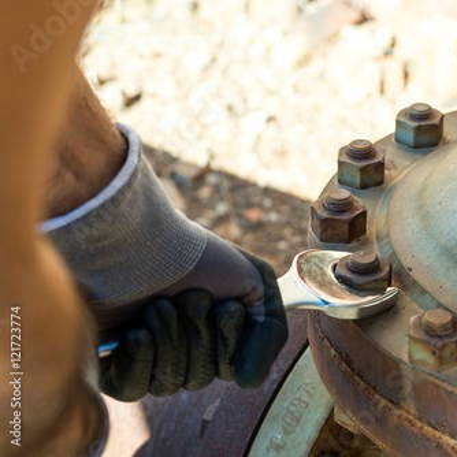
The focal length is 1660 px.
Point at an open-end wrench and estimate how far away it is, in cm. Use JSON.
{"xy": [319, 290], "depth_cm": 113.4}
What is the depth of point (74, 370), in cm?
96.9
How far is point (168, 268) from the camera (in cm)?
122.1
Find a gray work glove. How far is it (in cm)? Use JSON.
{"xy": [160, 267], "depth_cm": 121.6}
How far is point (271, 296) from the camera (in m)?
1.21
